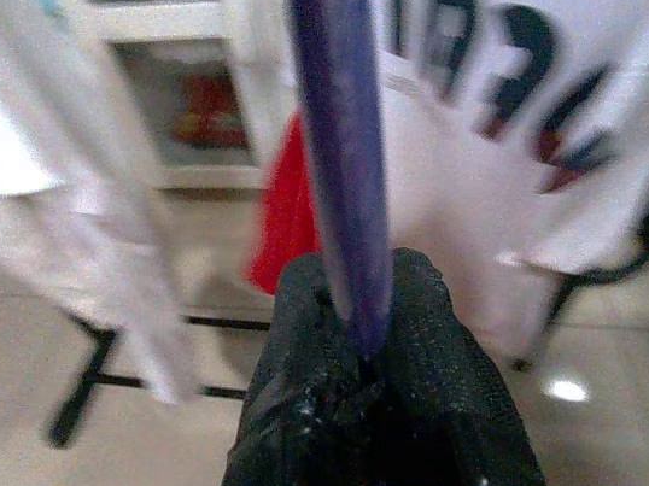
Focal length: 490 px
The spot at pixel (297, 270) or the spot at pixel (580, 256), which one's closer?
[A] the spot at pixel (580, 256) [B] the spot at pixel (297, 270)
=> B
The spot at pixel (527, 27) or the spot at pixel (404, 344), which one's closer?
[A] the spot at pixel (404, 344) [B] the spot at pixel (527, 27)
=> A
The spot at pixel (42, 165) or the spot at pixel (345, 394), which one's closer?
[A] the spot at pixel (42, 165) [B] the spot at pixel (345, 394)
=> B
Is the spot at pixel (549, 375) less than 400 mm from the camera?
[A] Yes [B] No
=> B
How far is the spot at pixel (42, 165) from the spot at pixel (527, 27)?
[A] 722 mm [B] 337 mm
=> B
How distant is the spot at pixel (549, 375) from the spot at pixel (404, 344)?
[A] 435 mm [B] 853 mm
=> B
